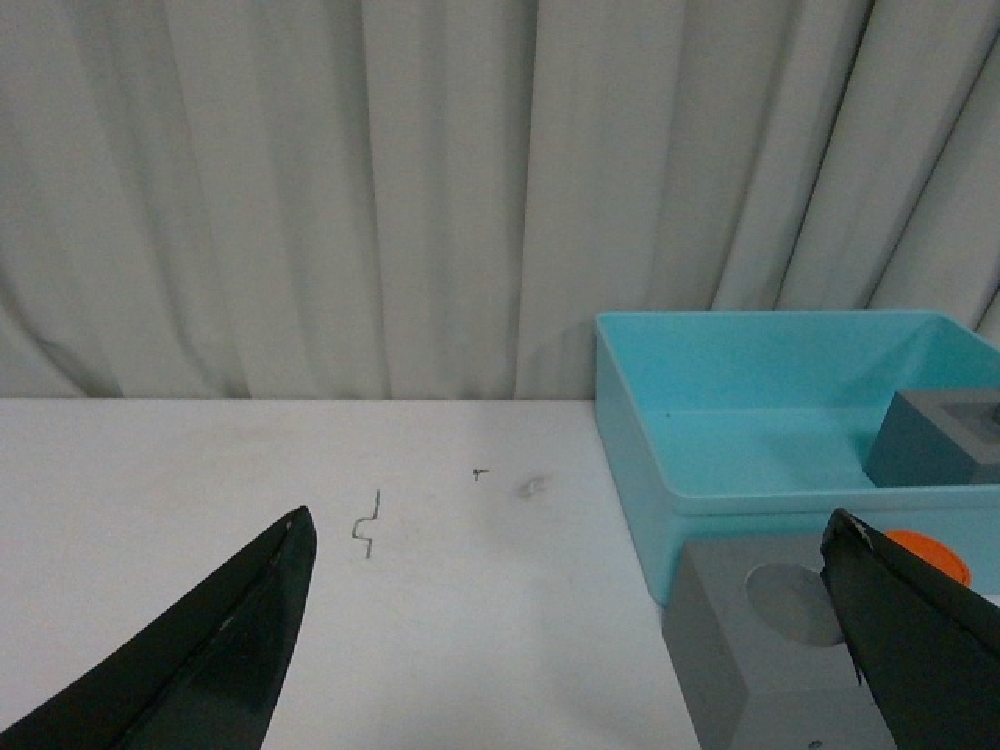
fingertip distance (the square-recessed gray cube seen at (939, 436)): 17.3in
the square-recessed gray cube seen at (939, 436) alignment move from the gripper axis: right by 11.6in, down by 6.9in
